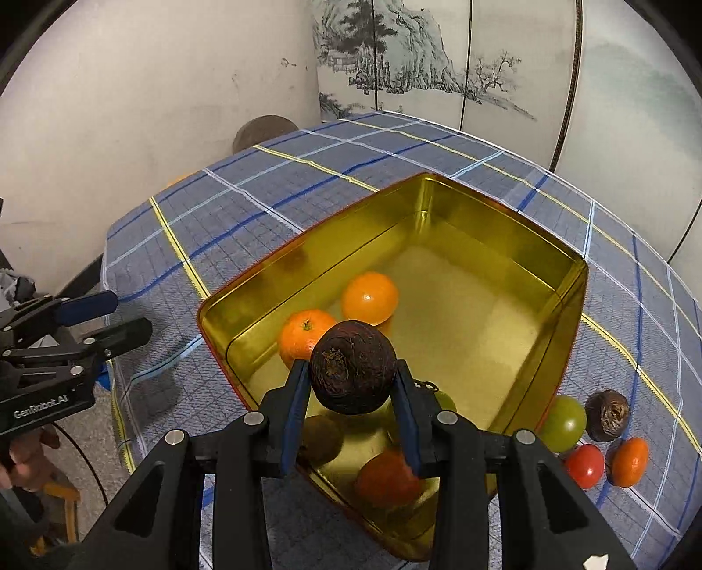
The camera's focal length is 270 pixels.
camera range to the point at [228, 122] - 119.3 cm
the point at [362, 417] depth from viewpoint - 14.7 cm
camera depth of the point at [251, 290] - 16.6 cm
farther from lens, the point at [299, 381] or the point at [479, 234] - the point at [479, 234]
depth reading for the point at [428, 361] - 16.7 cm
